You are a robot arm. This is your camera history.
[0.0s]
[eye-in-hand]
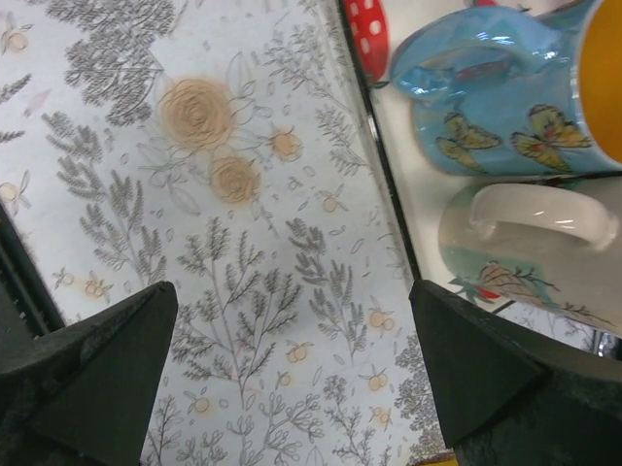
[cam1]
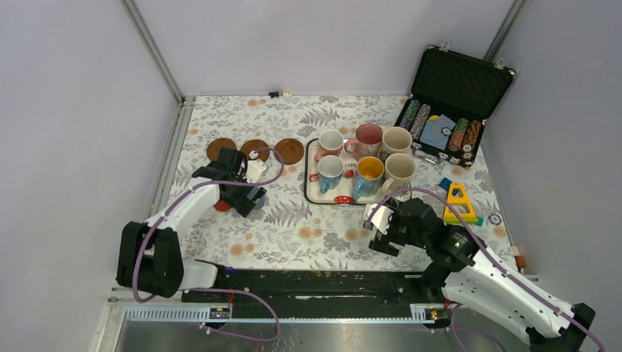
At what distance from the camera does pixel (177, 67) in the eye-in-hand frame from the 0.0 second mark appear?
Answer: roughly 22.8 cm
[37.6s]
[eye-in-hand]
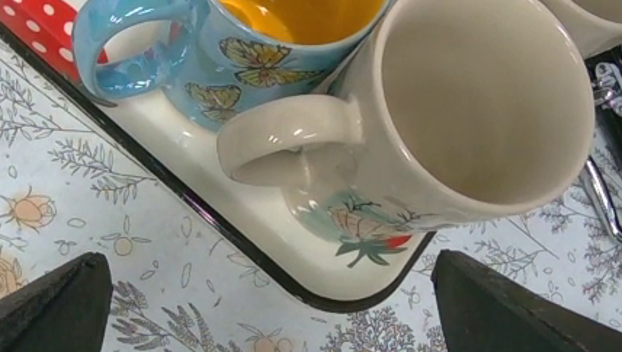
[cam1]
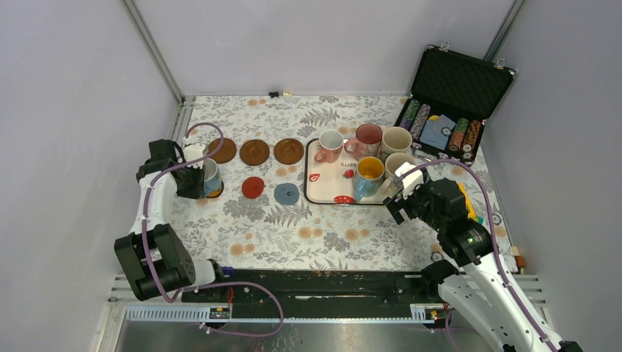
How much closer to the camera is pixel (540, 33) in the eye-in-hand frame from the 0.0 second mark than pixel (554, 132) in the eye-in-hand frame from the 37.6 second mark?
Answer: 6.7 cm
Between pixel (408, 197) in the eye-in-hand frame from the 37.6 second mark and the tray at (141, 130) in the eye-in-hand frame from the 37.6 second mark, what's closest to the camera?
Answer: pixel (408, 197) in the eye-in-hand frame from the 37.6 second mark
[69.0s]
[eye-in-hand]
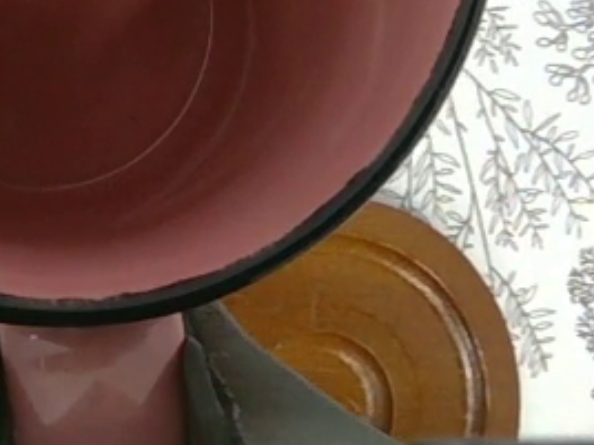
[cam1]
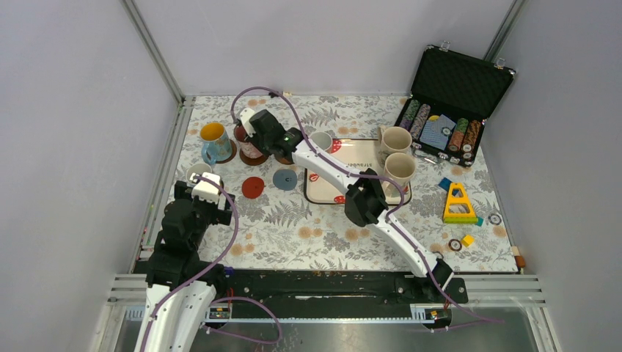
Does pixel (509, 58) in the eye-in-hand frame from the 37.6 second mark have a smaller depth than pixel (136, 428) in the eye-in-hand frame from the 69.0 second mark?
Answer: no
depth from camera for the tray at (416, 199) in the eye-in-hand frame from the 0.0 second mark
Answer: roughly 29.5 cm
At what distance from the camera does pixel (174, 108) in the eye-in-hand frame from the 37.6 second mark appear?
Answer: roughly 33.1 cm
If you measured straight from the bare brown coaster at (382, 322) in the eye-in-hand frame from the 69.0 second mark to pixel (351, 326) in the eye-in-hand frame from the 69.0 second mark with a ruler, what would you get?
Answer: roughly 0.8 cm
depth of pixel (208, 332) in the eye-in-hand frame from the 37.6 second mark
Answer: roughly 31.6 cm
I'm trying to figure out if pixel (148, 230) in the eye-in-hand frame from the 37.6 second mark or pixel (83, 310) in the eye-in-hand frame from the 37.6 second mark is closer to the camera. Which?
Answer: pixel (83, 310) in the eye-in-hand frame from the 37.6 second mark
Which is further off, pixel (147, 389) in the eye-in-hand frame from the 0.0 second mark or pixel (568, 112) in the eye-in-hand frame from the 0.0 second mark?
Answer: pixel (568, 112) in the eye-in-hand frame from the 0.0 second mark
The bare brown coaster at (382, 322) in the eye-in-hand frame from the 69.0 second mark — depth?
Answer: roughly 25.5 cm
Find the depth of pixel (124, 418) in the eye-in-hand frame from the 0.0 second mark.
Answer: roughly 10.3 cm
